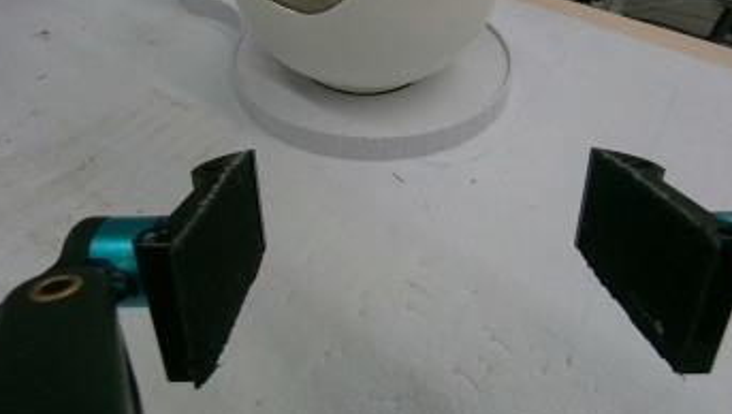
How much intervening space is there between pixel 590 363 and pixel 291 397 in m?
0.107

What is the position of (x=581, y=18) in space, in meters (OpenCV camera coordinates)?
(0.166, -0.145, 0.348)

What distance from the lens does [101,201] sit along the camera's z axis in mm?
216

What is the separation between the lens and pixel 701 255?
0.240 ft

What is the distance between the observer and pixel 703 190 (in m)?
0.222

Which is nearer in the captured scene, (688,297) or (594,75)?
(688,297)

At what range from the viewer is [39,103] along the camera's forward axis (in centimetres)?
26.5

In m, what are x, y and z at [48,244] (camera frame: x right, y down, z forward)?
(-0.134, 0.016, 0.200)

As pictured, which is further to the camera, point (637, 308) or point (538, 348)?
point (538, 348)

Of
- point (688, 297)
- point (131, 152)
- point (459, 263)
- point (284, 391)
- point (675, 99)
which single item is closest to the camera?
point (688, 297)

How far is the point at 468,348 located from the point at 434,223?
60mm

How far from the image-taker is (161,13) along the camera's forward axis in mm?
338

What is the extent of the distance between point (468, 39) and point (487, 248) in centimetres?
10.1

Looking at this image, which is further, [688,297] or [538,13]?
[538,13]

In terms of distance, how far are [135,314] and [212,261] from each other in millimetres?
112

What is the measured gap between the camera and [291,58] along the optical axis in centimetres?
22.2

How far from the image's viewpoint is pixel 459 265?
7.61 inches

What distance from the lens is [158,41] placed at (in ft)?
1.019

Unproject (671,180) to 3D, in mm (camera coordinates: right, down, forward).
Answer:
(154, -13, 227)

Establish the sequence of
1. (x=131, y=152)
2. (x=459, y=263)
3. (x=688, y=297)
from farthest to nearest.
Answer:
(x=131, y=152)
(x=459, y=263)
(x=688, y=297)

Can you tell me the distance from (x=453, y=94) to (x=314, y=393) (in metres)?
0.169

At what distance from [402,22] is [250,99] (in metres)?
0.098

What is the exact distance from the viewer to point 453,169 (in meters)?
0.231
